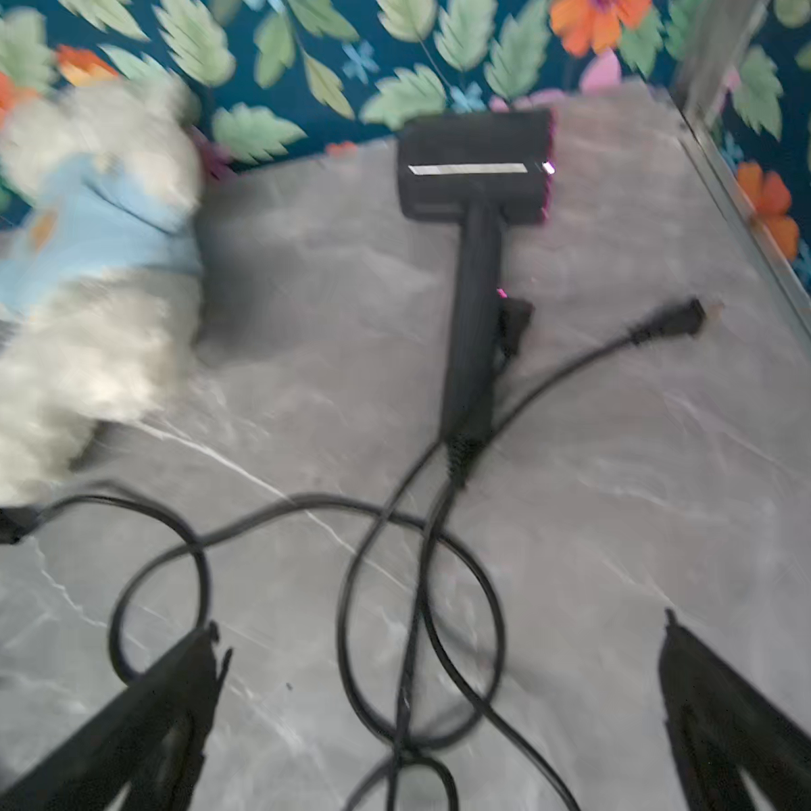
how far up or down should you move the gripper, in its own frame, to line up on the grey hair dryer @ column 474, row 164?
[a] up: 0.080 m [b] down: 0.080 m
[a]
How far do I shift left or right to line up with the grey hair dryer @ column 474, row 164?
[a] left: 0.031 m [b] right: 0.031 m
[b]
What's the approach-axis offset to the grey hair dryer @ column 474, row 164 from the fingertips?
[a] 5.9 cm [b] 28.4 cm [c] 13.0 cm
[b]
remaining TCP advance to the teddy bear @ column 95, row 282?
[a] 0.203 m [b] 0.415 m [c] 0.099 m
[a]
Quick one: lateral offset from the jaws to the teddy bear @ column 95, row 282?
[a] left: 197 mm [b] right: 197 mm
[a]
